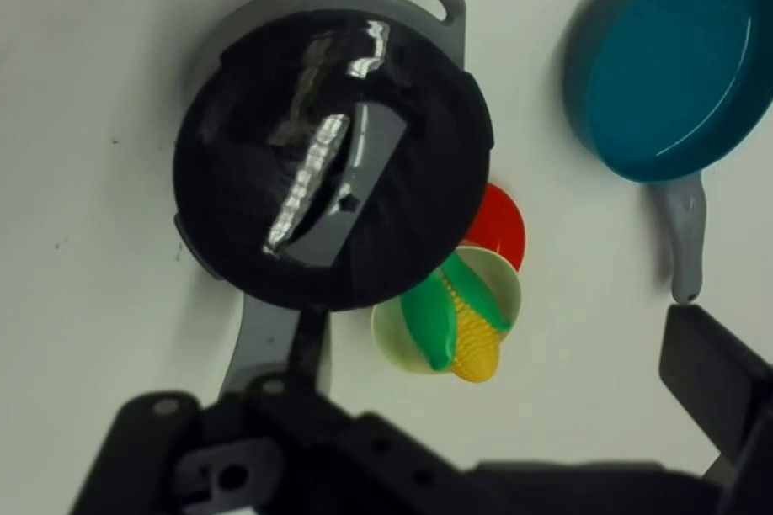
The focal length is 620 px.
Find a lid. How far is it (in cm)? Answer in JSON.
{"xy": [331, 66], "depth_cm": 19.1}
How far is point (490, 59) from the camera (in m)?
0.30
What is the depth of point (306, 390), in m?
0.12
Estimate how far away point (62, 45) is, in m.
0.25
